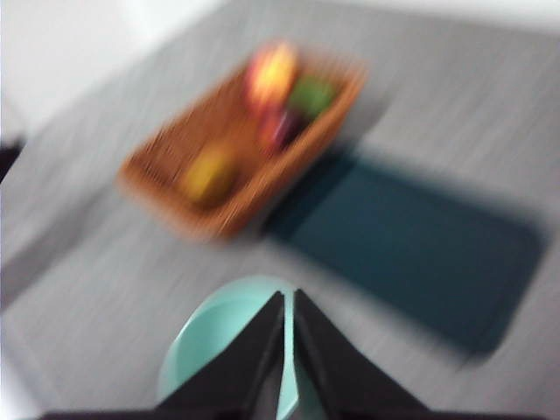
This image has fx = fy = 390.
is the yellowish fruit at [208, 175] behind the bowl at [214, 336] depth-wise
Yes.

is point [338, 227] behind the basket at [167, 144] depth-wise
No.

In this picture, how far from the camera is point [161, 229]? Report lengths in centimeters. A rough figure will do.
About 50 centimeters.

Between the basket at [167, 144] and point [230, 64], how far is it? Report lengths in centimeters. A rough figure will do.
~29 centimeters

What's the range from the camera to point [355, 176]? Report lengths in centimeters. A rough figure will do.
Approximately 50 centimeters.

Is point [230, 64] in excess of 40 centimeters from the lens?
Yes.

